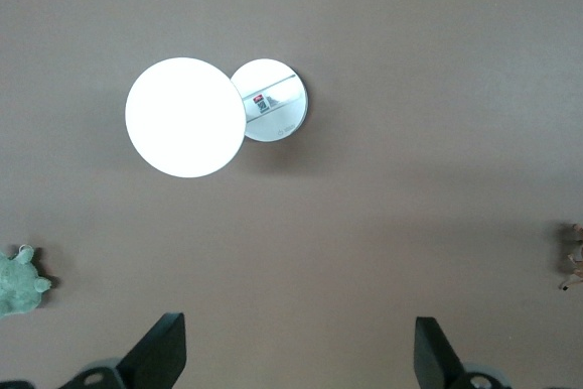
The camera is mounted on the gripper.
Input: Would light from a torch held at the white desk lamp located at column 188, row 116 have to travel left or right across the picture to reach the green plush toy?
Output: left
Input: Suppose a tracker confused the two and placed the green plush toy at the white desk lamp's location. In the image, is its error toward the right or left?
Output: right
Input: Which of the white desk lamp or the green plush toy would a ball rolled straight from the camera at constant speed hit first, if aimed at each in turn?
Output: the white desk lamp
